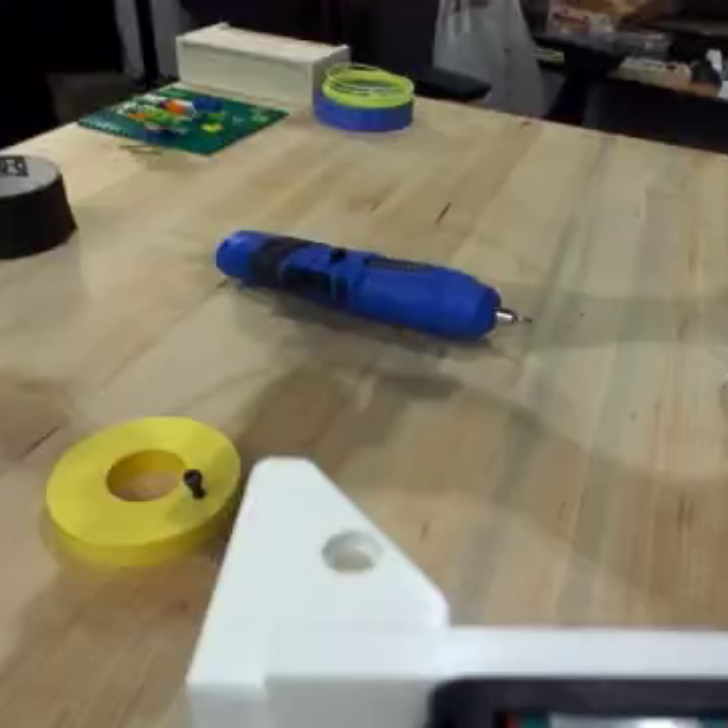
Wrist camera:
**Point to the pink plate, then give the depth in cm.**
Can't see any pink plate.

